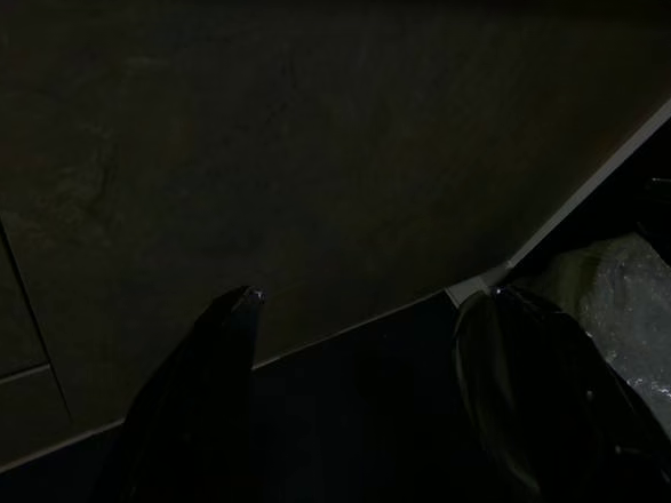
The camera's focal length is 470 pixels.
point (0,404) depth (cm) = 49
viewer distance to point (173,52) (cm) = 28
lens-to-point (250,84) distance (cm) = 32
